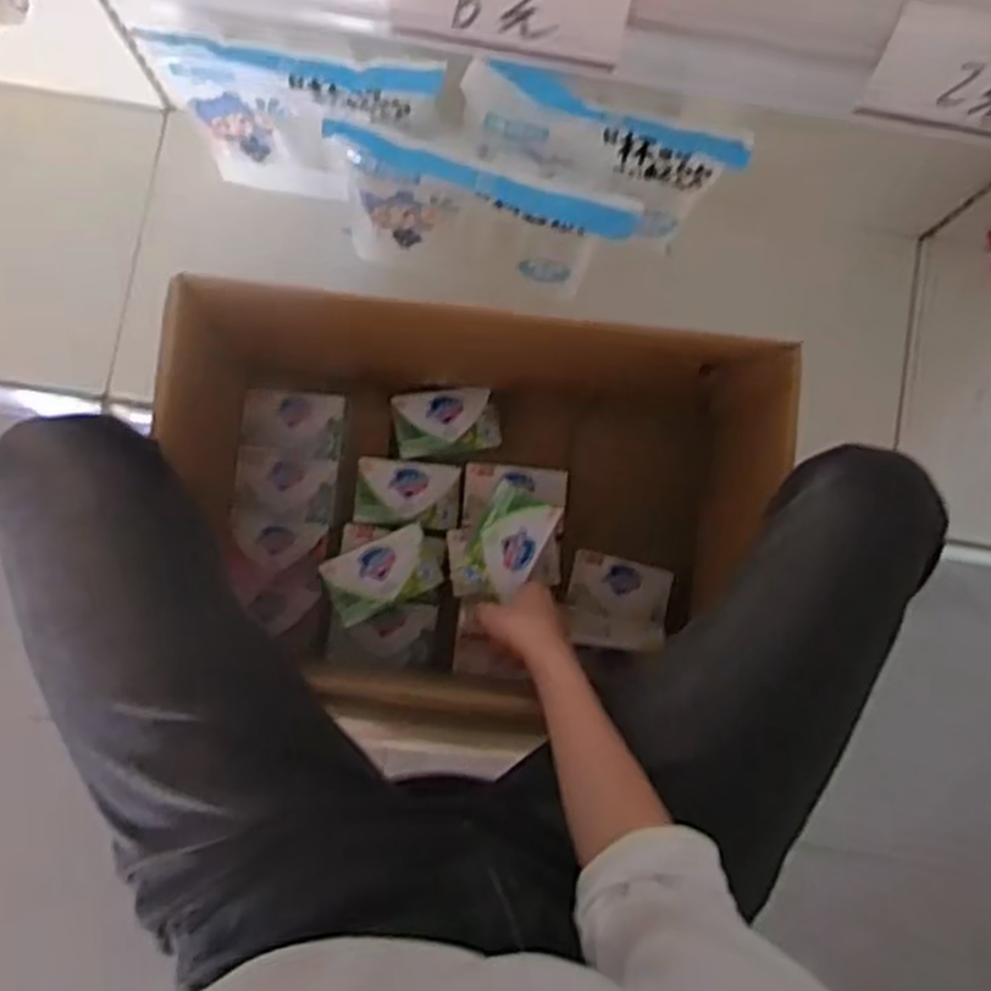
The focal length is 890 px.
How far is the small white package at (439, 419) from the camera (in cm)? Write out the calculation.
Edge pixels: (392, 423), (499, 423)
Physical span ≈ 10.2 cm
Span in the image = 499 − 392 = 107 px
Distance = focal length × physical span / span in the image = 890 × 10.2 / 107 = 84.8 cm
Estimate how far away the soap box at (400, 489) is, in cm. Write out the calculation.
Edge pixels: (355, 489), (459, 499)
Physical span ≈ 9.9 cm
Span in the image = √((459 − 355)² + (499 − 489)²) = 104 px
Distance = focal length × physical span / span in the image = 890 × 9.9 / 104 = 84.7 cm
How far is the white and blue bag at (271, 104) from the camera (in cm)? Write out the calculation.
Edge pixels: (133, 34), (446, 71)
Physical span ≈ 32.1 cm
Span in the image = √((446 − 133)² + (71 − 34)²) = 315 px
Distance = focal length × physical span / span in the image = 890 × 32.1 / 315 = 90.7 cm
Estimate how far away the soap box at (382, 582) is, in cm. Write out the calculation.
Edge pixels: (330, 597), (444, 547)
Physical span ≈ 11.2 cm
Span in the image = √((444 − 330)² + (597 − 547)²) = 124 px
Distance = focal length × physical span / span in the image = 890 × 11.2 / 124 = 80.4 cm
